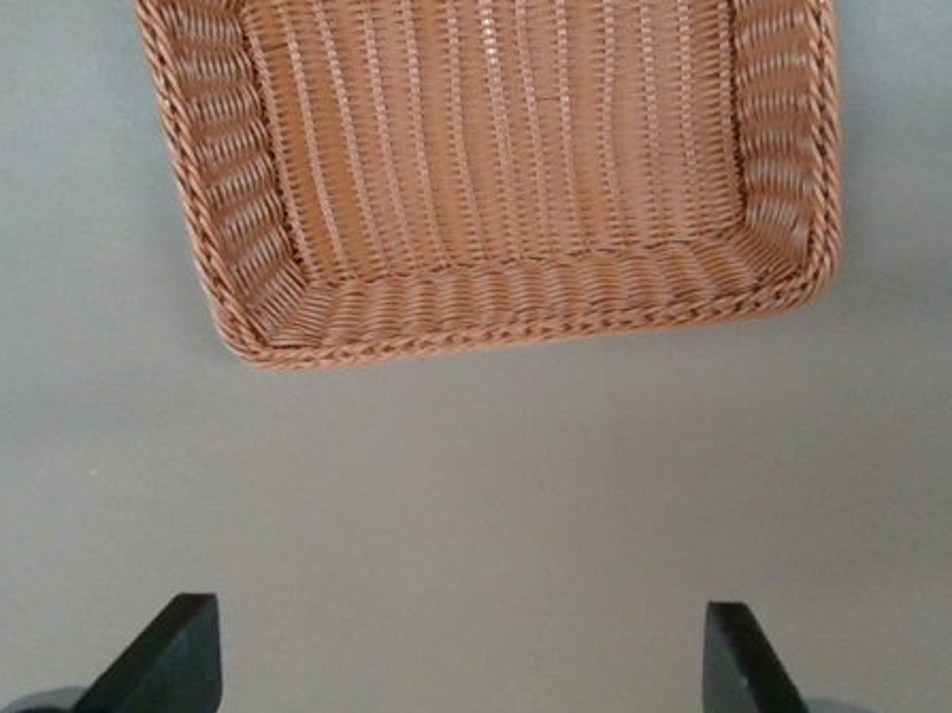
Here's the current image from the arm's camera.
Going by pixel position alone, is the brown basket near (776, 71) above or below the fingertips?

The brown basket near (776, 71) appears above the fingertips in the shot.

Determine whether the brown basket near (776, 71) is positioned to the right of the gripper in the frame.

Yes.

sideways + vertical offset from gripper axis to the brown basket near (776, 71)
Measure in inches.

It's 5.9 inches to the right and 7.1 inches up.

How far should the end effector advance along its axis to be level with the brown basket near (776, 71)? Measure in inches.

It's 11.7 inches.

